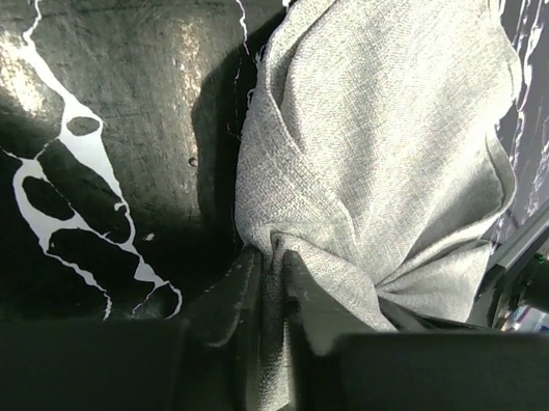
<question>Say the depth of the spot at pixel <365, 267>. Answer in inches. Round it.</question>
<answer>about 8 inches</answer>
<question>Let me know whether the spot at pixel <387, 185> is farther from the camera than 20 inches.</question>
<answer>no</answer>
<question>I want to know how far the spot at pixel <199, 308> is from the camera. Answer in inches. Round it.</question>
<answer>about 3 inches</answer>
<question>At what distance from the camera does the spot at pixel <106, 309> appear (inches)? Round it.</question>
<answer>about 5 inches</answer>
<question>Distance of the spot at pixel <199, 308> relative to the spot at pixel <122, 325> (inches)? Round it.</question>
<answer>about 2 inches</answer>
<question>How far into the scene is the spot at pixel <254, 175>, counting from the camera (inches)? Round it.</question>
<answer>about 5 inches</answer>
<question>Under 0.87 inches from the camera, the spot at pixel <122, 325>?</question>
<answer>no</answer>
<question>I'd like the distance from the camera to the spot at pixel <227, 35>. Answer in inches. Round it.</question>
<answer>about 5 inches</answer>
